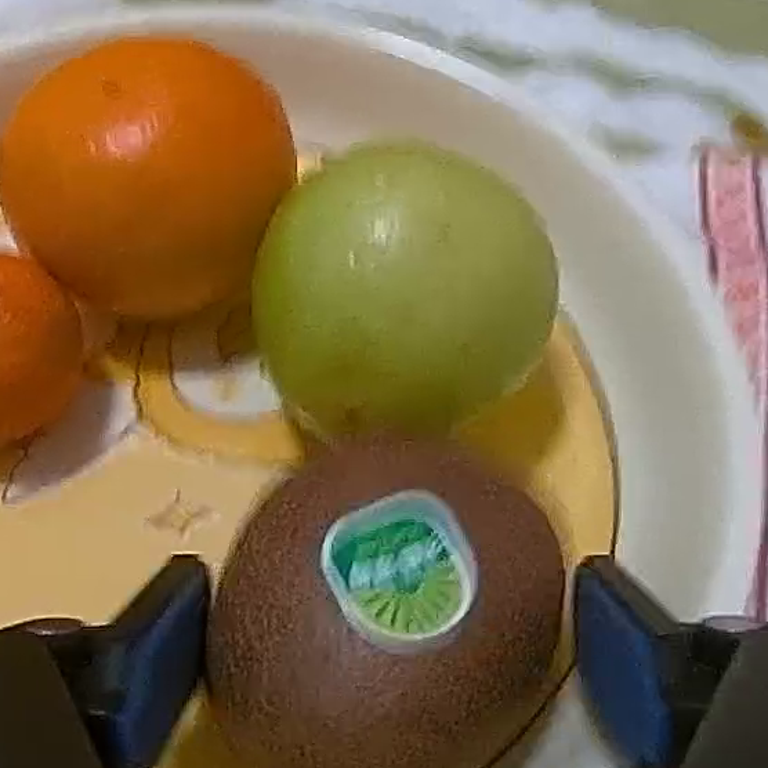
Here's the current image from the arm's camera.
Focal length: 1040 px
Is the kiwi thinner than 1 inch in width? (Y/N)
N
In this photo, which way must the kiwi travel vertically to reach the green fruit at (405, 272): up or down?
up
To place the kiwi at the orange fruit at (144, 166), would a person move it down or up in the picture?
up
